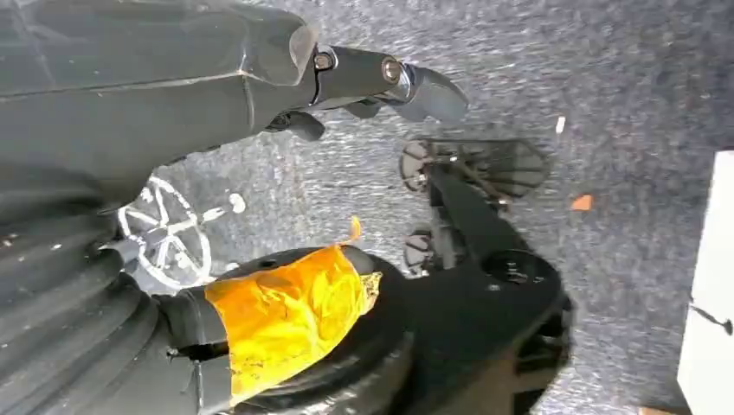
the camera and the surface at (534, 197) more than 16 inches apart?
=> yes
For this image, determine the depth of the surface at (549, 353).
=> 8.8 inches
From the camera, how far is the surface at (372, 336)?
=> 5.5 inches
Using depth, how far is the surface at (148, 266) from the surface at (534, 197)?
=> 31.0 inches
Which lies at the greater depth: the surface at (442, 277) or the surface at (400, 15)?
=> the surface at (400, 15)
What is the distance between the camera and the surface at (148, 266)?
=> 31.4 inches
